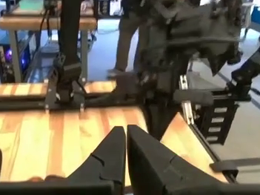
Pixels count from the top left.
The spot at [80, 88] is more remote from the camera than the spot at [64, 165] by 23.1 cm.
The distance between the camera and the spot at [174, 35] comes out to 38.1 cm.
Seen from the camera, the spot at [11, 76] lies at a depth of 241.2 cm.
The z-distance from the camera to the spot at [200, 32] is 35.5 cm.
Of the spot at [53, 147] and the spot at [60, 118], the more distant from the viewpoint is the spot at [60, 118].
